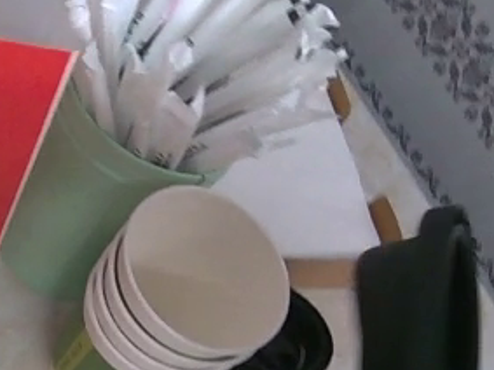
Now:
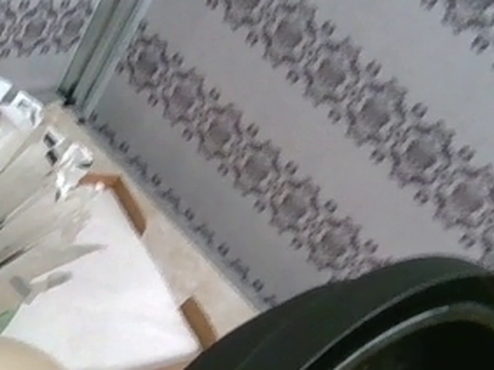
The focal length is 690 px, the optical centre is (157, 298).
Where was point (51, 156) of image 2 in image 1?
[293, 14]
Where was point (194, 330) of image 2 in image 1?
[377, 230]
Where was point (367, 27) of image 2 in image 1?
out of view
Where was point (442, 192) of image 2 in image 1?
out of view
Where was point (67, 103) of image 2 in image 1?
out of view
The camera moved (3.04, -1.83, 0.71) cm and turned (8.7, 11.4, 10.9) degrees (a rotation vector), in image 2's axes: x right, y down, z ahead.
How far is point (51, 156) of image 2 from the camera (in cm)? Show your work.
Same point in image 1: (293, 14)
Lens distortion: small
Corrected for the turn = (293, 14) rotated by (-8.7, -11.4, -10.9) degrees = (108, 126)
Disparity in x = 108 − 51 = 57 px
Pixels from centre = 108 − 157 = -49 px
Depth = (focal length × move right − pixels from centre × move ahead) / disparity = (690 × 3.04 − (-49) × 0.71) / 57 = (2097.6 − (-34.79)) / 57 = 2132.39 / 57 = 37.4 cm
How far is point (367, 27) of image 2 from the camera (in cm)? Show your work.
Same point in image 1: out of view, so can't triangulate
Depth by eye ≈ 64.1 cm
